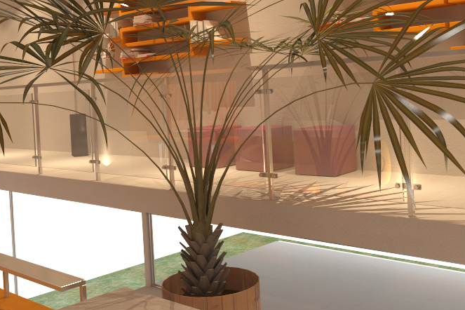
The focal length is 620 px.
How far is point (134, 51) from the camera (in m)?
7.087
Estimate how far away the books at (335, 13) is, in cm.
523.0
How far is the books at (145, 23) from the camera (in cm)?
692.6
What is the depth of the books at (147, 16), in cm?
694.3
